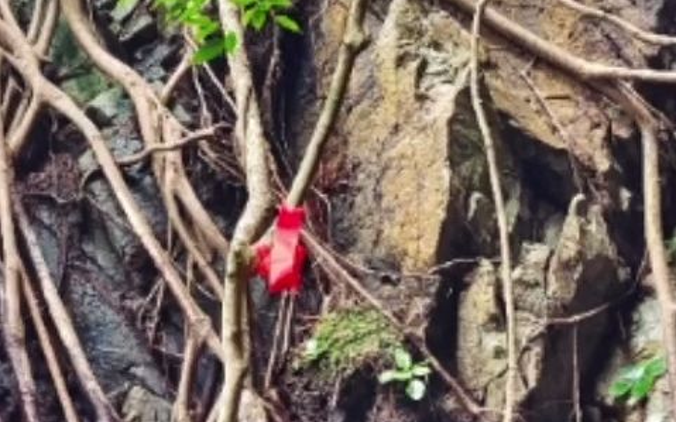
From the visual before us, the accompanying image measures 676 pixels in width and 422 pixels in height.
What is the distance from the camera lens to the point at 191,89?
436 cm

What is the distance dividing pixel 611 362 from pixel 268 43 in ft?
4.47

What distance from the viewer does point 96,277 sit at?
412cm

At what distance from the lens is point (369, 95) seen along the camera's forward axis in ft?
13.1

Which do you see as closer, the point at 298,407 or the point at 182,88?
the point at 298,407

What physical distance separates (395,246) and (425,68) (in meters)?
0.52

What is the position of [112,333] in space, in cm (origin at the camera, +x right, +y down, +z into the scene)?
(-60, 33, 399)

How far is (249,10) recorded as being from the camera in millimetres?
3476

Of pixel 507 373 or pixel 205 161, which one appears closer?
pixel 507 373

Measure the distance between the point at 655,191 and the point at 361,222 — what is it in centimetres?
73

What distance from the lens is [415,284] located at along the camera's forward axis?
11.9 ft

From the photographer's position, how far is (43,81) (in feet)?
14.4

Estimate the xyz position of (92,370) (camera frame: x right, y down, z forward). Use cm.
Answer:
(-64, 42, 392)

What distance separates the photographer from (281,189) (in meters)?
4.01

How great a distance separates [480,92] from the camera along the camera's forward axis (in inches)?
146

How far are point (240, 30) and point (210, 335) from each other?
772 mm

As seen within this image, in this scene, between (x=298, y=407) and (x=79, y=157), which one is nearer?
(x=298, y=407)

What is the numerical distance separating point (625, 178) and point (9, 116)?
184cm

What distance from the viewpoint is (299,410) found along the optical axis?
363 centimetres

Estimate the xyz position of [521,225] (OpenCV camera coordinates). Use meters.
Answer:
(0.44, 0.03, 3.74)

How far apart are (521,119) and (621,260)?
434mm
